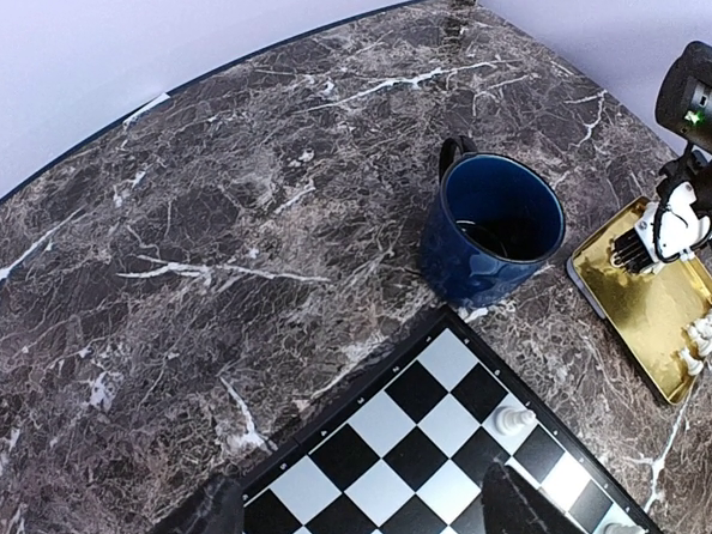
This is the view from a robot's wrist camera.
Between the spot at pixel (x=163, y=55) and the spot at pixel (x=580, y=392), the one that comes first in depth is the spot at pixel (x=580, y=392).
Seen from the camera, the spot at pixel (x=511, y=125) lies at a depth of 16.5 in.
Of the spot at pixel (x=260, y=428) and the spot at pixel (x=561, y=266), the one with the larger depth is the spot at pixel (x=561, y=266).
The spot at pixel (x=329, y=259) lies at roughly 12.5 in from the camera.
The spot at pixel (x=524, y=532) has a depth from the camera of 2.4 in.
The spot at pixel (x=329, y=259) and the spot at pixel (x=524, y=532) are 10.5 in apart.
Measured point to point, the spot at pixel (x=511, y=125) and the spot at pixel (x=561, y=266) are 7.0 in apart.
